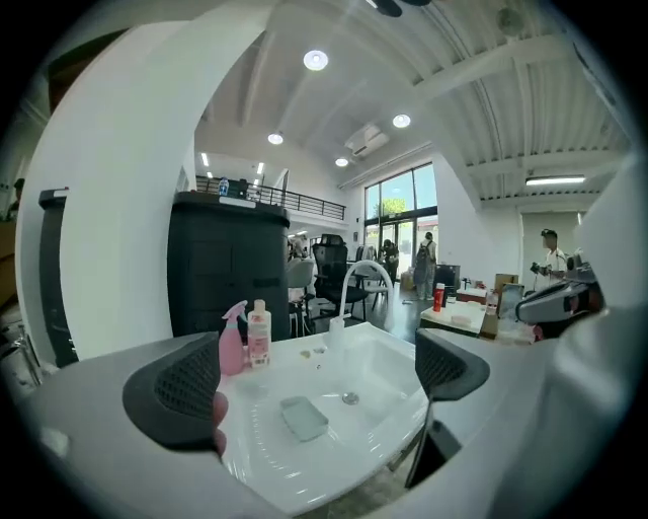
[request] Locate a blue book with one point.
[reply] This photo doesn't show any blue book.
[request] Find the curved faucet and give the pixel.
[reply] (336, 329)
[request] Depth to the pink spray bottle, please.
[reply] The range from the camera to the pink spray bottle is 0.35m.
[request] Which one is more in the foreground, the small bottle at (259, 334) or the surface at (430, 210)?
[reply] Of the small bottle at (259, 334) and the surface at (430, 210), the camera is closer to the small bottle at (259, 334).
